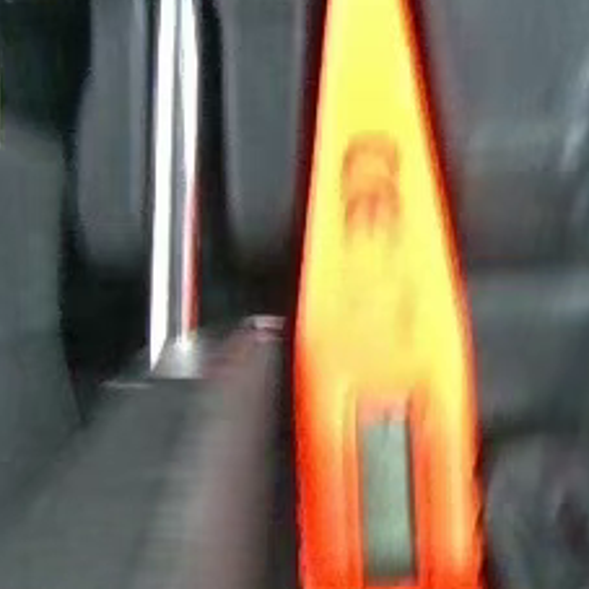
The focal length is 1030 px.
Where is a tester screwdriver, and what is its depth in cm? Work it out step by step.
Position in the image: (387, 450)
Edges: (297, 322), (468, 314)
Size in the image = sqrt((468 - 297)**2 + (322 - 314)**2) = 171 px
Actual size ~ 1.7 cm
Distance from the camera = focal length * actual size / size in the image = 1030 * 1.7 / 171 = 10.2 cm
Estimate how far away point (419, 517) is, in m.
0.099
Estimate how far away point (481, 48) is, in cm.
10.8
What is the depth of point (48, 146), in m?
0.107
